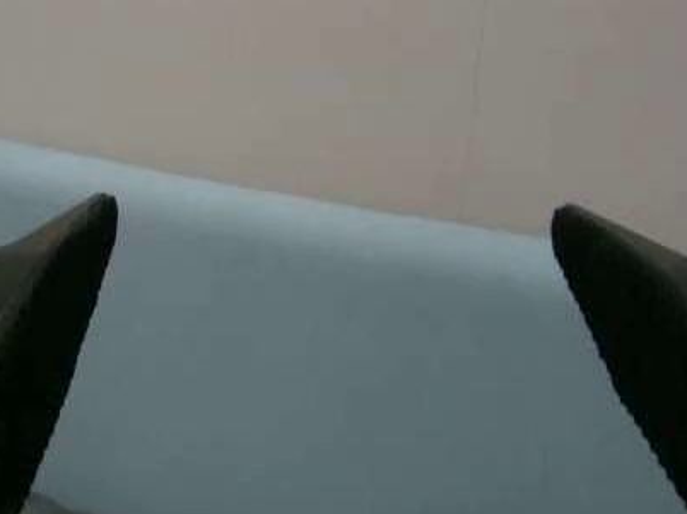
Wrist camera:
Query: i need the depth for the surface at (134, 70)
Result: About 81.5 centimeters.
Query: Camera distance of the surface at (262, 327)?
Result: About 72.1 centimeters.
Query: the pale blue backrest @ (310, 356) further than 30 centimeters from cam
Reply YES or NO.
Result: YES.
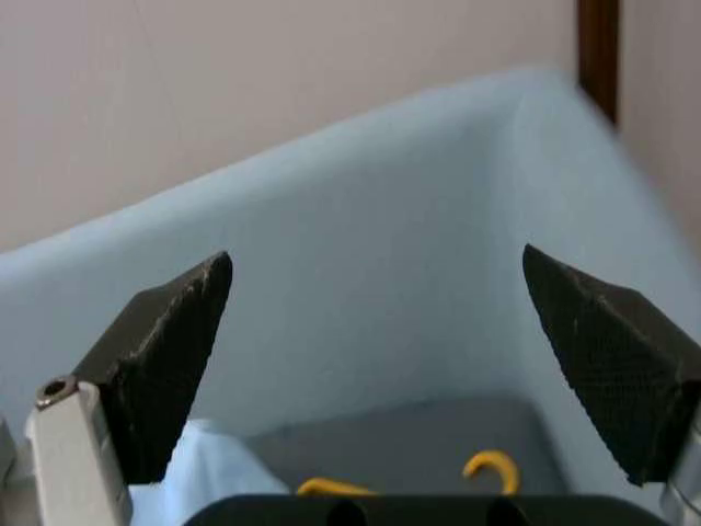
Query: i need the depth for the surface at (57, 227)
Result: About 80.1 centimeters.
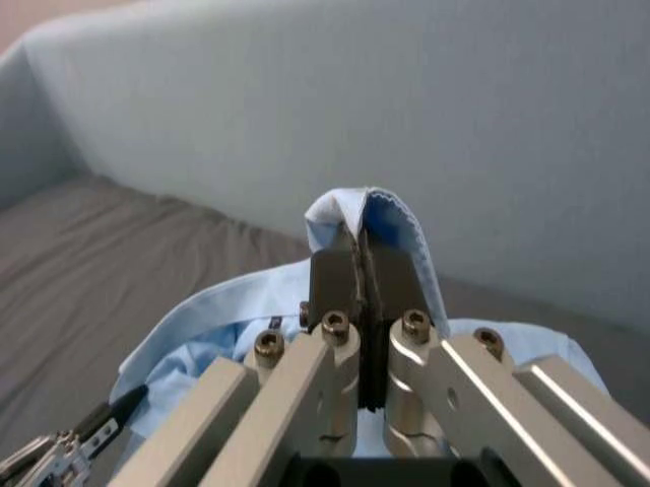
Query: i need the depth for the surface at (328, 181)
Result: About 63.7 centimeters.
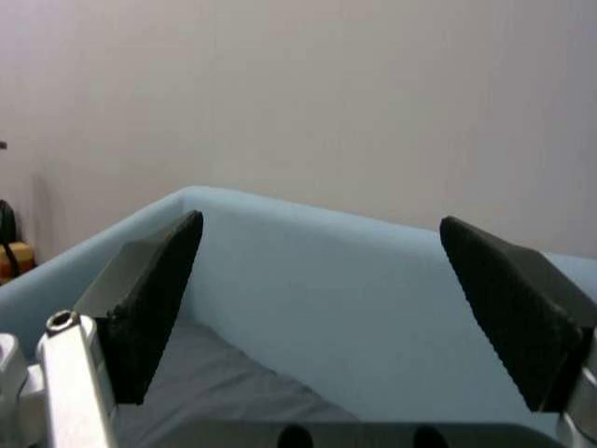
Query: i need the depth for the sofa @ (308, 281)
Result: About 85.1 centimeters.
